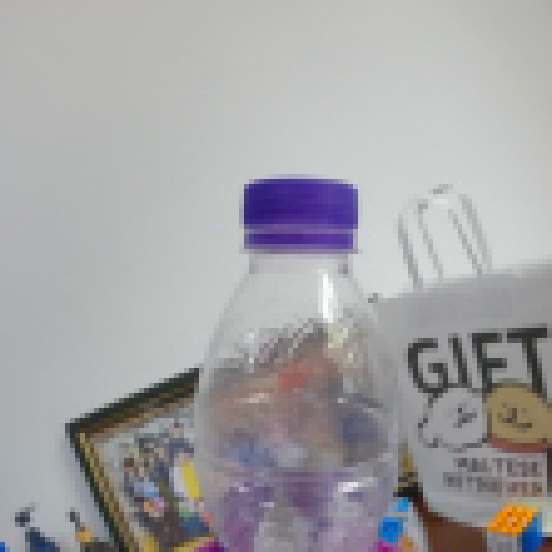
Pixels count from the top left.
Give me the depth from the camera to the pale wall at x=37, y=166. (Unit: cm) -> 77.6
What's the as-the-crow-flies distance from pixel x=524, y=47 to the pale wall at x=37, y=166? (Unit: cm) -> 110.8
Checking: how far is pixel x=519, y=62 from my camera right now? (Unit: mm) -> 796
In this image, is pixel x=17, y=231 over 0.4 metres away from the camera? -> Yep
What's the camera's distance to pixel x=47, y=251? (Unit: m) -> 0.762
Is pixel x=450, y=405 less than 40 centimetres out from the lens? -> Nope
